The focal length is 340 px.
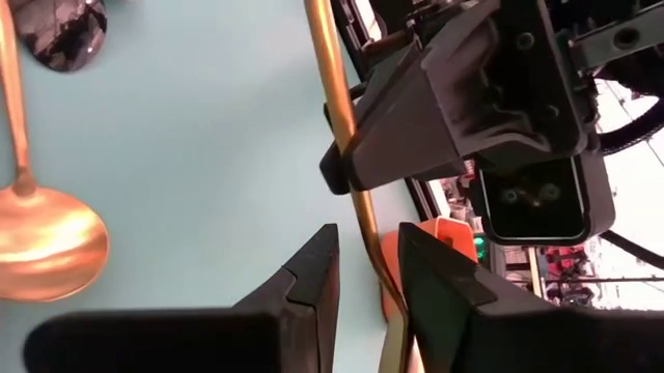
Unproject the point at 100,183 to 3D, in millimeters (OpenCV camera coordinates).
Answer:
(-123, -2, 177)

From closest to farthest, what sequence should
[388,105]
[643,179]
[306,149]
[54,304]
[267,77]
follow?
[388,105], [54,304], [267,77], [306,149], [643,179]

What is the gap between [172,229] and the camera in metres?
0.206

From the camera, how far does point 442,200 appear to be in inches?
25.47

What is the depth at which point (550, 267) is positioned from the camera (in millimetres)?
3383

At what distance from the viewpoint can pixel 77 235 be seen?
0.146m

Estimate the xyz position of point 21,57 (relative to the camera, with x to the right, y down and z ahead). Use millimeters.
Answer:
(-146, -61, 158)

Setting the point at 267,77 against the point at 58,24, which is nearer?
the point at 58,24

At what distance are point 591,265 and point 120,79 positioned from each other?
4.128 m

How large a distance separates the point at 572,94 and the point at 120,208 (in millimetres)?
210

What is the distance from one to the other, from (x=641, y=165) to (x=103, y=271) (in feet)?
13.867

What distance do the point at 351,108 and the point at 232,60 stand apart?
21.2 cm

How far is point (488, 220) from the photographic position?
17.3 centimetres

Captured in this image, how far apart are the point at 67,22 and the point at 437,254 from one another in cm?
20.8

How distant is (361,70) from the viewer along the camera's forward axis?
456mm

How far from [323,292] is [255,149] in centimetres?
22.4

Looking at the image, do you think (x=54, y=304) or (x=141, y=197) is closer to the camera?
(x=54, y=304)

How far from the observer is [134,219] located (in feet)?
0.618

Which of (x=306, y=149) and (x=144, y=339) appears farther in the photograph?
(x=306, y=149)

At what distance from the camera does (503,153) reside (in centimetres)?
11.7

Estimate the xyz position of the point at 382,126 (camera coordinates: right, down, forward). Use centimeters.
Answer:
(1.4, -1.7, 9.8)

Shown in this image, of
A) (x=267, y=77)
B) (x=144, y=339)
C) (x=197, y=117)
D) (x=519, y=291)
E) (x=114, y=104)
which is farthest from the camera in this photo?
(x=267, y=77)

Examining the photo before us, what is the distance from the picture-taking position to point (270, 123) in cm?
29.9
